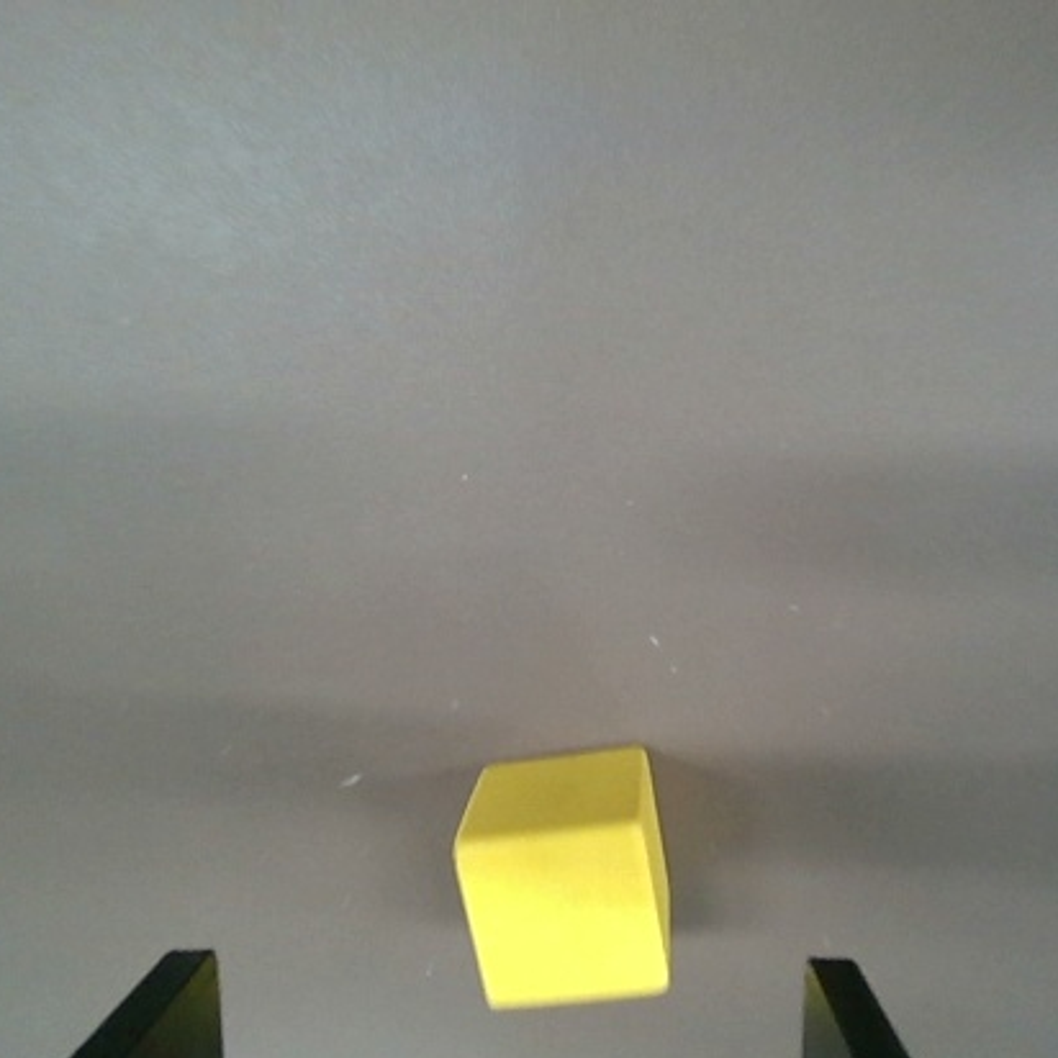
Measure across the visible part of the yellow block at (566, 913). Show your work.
Real size ≈ 6.6 cm
Opposite edges: (546, 757), (577, 999)
Size in the image = √((577 - 546)² + (999 - 757)²) = 244 px
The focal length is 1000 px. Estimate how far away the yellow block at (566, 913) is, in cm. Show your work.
Depth = focal length · real size / size in the image = 1000 · 6.6 / 244 = 27.0 cm
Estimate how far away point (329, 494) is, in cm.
27.7
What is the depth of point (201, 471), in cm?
27.9
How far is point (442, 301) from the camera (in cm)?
25.9
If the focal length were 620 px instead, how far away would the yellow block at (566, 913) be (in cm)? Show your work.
Depth = focal length · real size / size in the image = 620 · 6.6 / 244 = 16.8 cm
